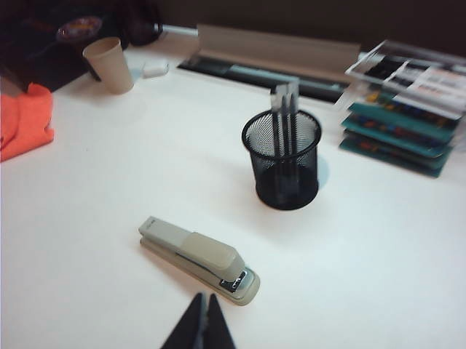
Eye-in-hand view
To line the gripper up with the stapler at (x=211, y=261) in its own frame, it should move 2.0 cm left and 16.2 cm down.
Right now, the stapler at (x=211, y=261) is 23.6 cm from the gripper tips.
